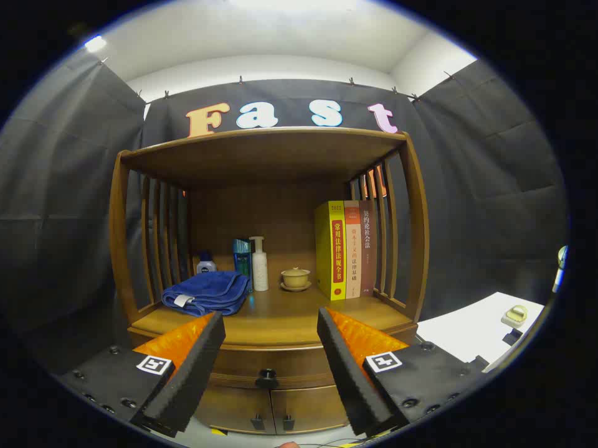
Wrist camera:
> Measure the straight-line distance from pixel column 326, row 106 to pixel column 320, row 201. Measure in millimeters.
~669 mm
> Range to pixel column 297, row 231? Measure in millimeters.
~643 mm
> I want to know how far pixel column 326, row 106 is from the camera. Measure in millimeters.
~893 mm
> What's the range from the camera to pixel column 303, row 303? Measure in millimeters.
~456 mm
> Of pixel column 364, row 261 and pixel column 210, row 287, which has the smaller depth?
Pixel column 210, row 287
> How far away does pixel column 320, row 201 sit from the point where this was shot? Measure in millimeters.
~660 mm
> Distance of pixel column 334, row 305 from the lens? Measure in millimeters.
~430 mm
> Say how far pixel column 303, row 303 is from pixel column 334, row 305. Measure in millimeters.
~76 mm
